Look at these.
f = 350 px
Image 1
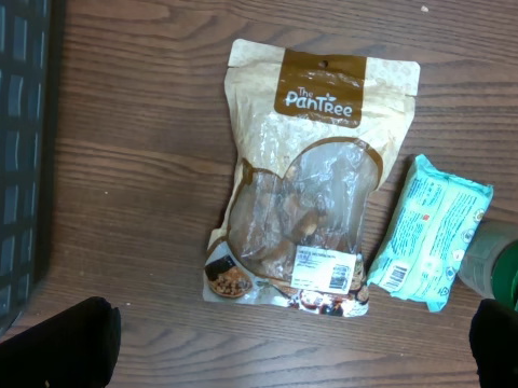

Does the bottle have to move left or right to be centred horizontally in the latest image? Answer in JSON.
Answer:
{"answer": "left"}
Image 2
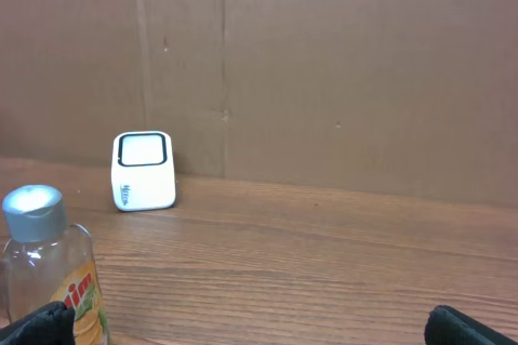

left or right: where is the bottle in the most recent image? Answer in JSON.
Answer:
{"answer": "left"}
